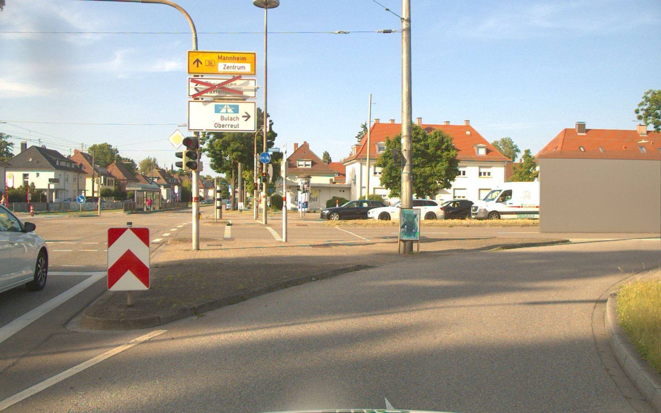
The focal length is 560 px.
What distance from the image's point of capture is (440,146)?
58.1 metres

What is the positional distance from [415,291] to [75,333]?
5.46 metres

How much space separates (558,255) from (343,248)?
21.4ft

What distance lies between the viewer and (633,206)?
53204 mm

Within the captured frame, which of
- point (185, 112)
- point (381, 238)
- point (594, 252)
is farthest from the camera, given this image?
point (381, 238)

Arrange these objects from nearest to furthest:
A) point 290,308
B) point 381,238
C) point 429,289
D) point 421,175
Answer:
1. point 290,308
2. point 429,289
3. point 381,238
4. point 421,175

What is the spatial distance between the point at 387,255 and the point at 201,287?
7645mm

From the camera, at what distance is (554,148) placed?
78.4m

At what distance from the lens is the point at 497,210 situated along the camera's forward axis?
117ft

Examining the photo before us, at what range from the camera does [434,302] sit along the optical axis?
870 cm

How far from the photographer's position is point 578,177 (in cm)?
7576

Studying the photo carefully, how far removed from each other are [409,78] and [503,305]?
29.8 feet

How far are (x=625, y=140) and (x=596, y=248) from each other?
6995 cm

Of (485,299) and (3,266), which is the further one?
(485,299)

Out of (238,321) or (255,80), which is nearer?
(238,321)

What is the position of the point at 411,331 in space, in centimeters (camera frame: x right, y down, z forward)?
(91, 146, 663)

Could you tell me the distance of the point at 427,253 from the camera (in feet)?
53.0

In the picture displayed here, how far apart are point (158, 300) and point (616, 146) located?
83191 millimetres

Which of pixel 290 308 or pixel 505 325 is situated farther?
pixel 290 308

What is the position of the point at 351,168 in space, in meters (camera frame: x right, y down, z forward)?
(2.11, -4.46, 75.37)

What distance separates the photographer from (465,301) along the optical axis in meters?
8.61

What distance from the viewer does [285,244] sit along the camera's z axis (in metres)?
18.6

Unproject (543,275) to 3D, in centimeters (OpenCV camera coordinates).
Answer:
(453, 151, 1212)
